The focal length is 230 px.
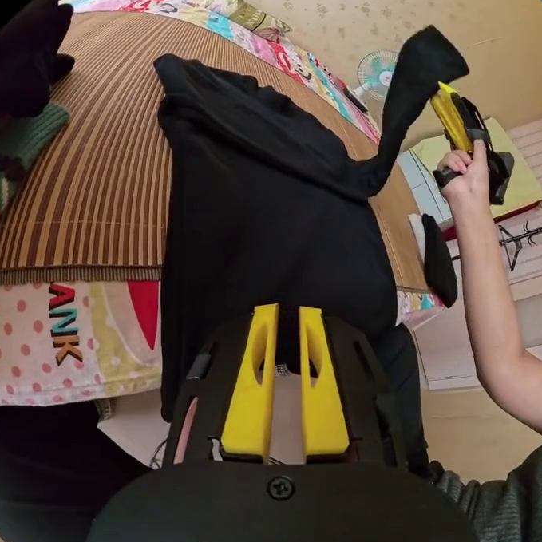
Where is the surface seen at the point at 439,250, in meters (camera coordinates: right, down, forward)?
(0.846, -0.141, 0.958)

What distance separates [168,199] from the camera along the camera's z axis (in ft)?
0.88

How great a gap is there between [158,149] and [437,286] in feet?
3.79

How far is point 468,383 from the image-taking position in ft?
6.15

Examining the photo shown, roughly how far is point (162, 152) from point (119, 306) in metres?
0.22

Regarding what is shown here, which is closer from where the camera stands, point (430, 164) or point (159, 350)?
point (159, 350)

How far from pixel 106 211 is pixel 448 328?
3.15m

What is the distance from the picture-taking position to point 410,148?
2311 mm

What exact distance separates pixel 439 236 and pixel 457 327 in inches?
76.33

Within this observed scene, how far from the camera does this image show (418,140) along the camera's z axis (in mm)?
2197

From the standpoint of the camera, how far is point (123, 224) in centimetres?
22.1

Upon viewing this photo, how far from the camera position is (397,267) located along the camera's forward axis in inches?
26.28

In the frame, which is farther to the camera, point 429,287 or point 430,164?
point 430,164

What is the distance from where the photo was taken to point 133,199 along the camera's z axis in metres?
0.24

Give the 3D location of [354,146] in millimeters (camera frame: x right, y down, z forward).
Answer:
(355, -568, 899)

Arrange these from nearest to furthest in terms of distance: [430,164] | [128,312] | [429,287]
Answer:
[128,312], [429,287], [430,164]

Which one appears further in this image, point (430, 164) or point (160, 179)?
point (430, 164)

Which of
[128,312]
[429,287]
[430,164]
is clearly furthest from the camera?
[430,164]

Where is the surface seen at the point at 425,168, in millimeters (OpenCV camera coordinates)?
(1728, -1283, 2142)

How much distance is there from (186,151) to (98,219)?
15.2cm

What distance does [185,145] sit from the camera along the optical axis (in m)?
0.29

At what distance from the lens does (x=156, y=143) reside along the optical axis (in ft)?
0.94

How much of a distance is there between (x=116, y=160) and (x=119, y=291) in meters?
0.18
